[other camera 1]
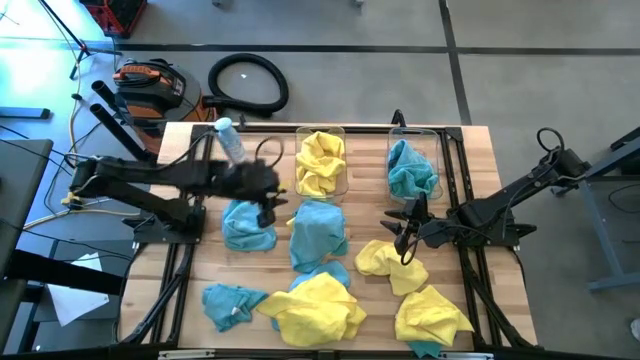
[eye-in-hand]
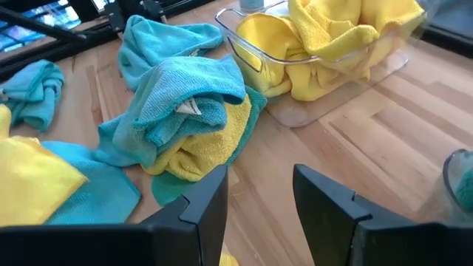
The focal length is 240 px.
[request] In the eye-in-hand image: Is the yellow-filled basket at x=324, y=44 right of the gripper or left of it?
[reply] right
